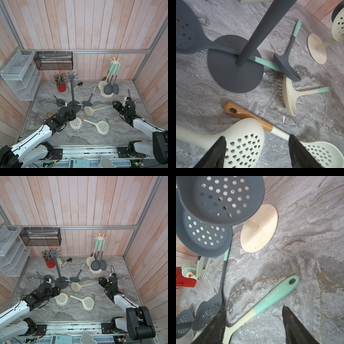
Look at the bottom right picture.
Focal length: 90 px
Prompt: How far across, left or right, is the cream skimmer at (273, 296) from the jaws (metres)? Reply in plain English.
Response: Laterally, the cream skimmer at (273, 296) lies away from the gripper tips by 0.032 m to the right.

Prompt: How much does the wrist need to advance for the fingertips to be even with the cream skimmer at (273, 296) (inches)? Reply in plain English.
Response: The cream skimmer at (273, 296) lies ahead of the gripper tips, along the gripper axis, by 2.5 in.

